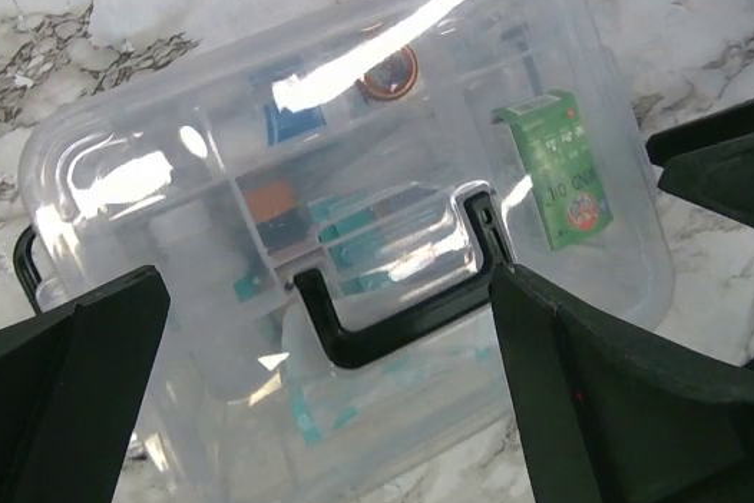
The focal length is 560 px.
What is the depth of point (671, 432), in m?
0.07
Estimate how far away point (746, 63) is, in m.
0.40
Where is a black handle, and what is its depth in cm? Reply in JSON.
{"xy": [389, 324], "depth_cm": 20.2}
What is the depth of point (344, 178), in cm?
20.0
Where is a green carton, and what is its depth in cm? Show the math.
Pixel: (558, 169)
Endpoints: (532, 101), (580, 242)
Span in the image = √((580 − 532)² + (242 − 101)²) = 149 px
True span ≈ 6.0 cm
Distance from the camera = focal length × true span ÷ span in the image = 560 × 6.0 ÷ 149 = 22.6 cm
